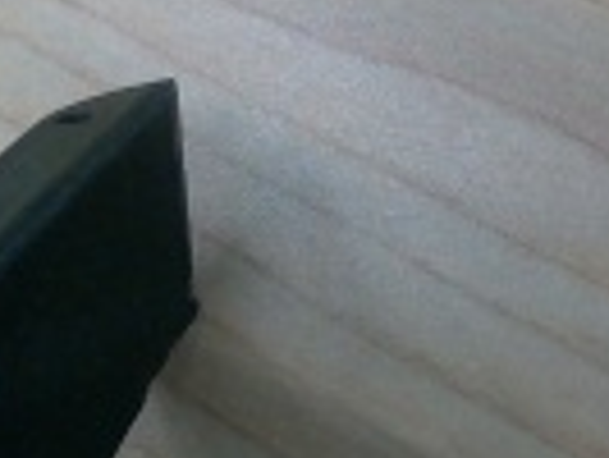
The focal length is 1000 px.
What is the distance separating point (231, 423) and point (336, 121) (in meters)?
0.033

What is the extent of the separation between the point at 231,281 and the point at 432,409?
0.080ft

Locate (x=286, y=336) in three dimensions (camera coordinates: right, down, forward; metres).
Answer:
(-0.001, 0.010, 0.103)

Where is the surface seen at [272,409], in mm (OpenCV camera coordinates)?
(-3, 17, 101)

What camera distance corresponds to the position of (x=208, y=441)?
0.332ft

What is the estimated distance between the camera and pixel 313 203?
10.8 centimetres

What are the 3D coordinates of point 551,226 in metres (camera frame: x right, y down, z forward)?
(0.026, 0.000, 0.103)

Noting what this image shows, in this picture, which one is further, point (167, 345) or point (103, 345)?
point (167, 345)

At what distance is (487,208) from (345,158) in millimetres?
16

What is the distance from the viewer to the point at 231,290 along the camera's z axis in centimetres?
10.6

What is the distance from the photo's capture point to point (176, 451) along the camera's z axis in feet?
0.332

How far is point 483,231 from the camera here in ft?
0.340

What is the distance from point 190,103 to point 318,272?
1.00 inches

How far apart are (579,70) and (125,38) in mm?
53

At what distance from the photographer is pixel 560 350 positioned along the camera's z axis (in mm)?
98

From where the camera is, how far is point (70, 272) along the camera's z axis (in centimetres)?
7.4

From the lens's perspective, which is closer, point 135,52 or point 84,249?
point 84,249

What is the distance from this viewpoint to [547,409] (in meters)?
0.096

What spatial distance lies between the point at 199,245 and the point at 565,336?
39mm

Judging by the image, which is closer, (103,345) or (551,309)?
(103,345)

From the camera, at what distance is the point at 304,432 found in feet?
0.328
